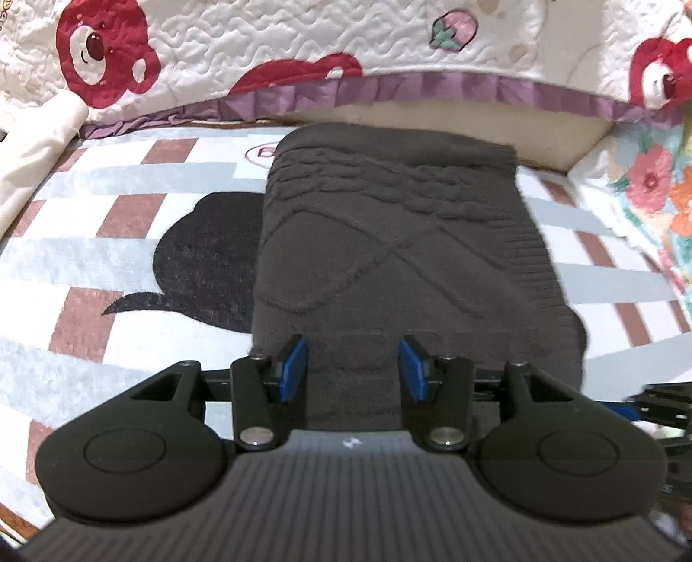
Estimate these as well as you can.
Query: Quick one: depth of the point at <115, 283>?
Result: 9.6 inches
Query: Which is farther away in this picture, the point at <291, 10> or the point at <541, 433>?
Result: the point at <291, 10>
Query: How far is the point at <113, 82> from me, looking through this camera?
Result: 12.3 inches
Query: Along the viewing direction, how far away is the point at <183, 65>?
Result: 12.9 inches
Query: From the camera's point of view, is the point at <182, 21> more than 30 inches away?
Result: nope
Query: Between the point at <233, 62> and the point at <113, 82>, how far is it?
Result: 7.6 inches
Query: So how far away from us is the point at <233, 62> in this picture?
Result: 13.5 inches
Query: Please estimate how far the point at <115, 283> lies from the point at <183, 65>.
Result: 12.0 inches
